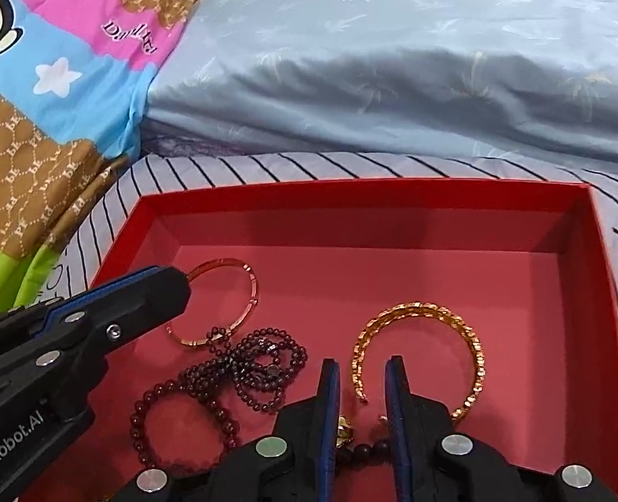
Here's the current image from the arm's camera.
**Question:** In the actual world, the spot at (x=614, y=238) is how far from the spot at (x=613, y=14)? Tell me briefly.
**Answer:** Close to 11 inches.

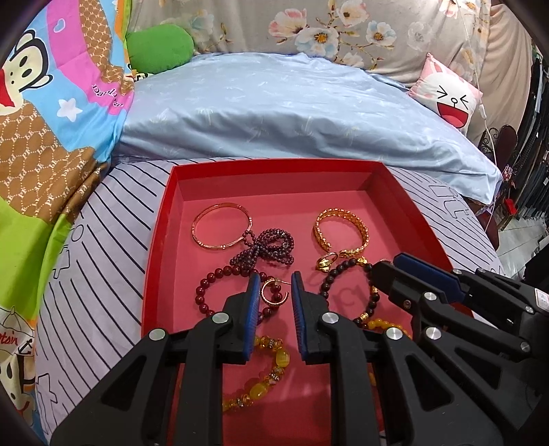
**Question:** In the actual world, the spot at (x=418, y=210) is how far from the spot at (x=363, y=133)? Tell me briefly.
**Answer:** Close to 9 inches.

